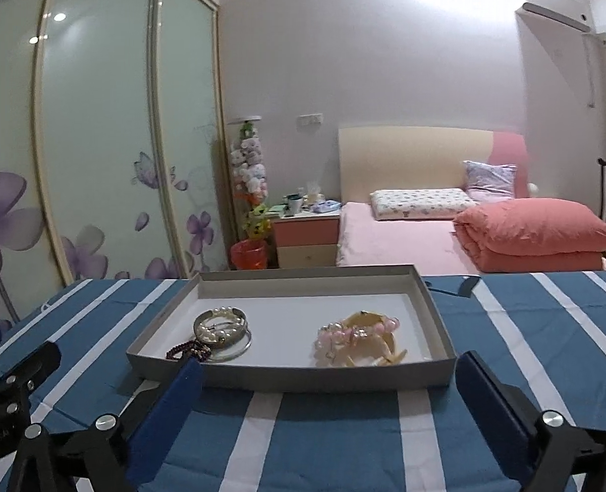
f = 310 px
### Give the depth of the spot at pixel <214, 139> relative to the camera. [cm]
210.8 cm

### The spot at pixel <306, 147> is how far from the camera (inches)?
86.2 in

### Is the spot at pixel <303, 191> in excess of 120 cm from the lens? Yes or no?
Yes

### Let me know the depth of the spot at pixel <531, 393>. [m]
0.192 m

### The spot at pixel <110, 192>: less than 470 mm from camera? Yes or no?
No

